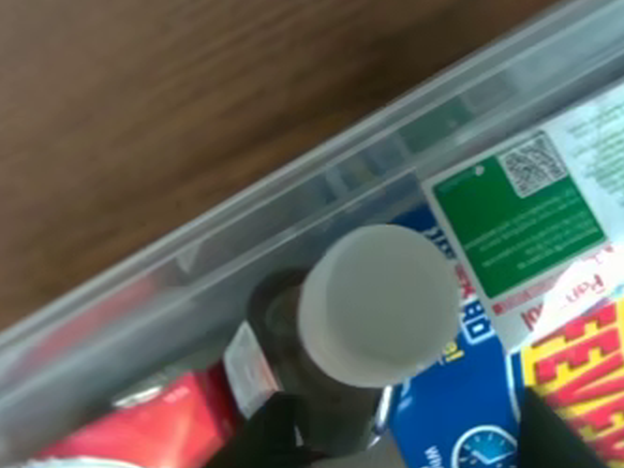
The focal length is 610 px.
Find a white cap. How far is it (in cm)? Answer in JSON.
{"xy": [379, 304], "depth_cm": 12.1}
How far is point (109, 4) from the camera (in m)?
0.254
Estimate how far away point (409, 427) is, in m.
0.182
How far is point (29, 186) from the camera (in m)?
0.251
